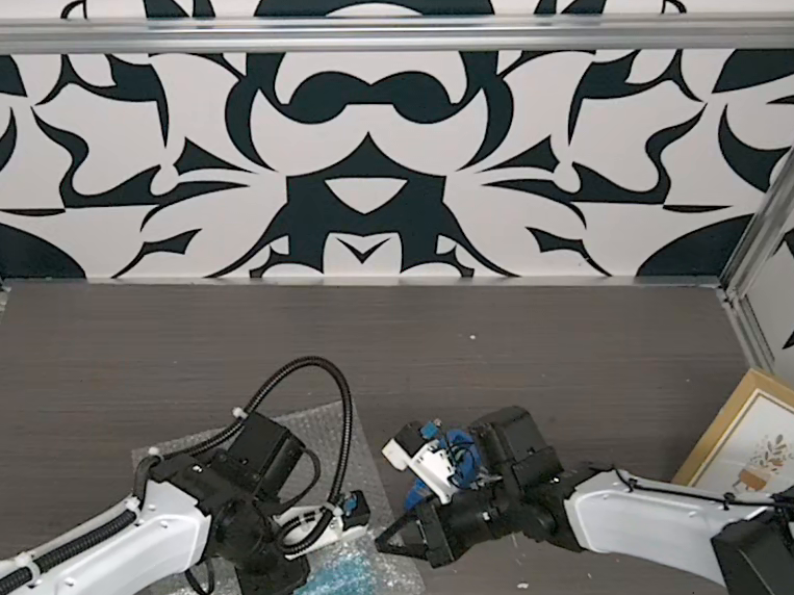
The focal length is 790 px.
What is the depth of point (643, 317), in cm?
123.0
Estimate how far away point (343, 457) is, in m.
0.774
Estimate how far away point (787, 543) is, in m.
0.539
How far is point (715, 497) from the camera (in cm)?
57.8
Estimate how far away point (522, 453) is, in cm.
76.1
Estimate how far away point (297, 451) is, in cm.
73.0
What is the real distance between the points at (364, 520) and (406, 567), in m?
0.118
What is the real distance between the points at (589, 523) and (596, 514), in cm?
1.0
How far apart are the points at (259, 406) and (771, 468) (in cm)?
61.7
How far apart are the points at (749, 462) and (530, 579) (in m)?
0.295
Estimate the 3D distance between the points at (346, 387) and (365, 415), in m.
0.290
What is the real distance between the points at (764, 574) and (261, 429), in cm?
40.6
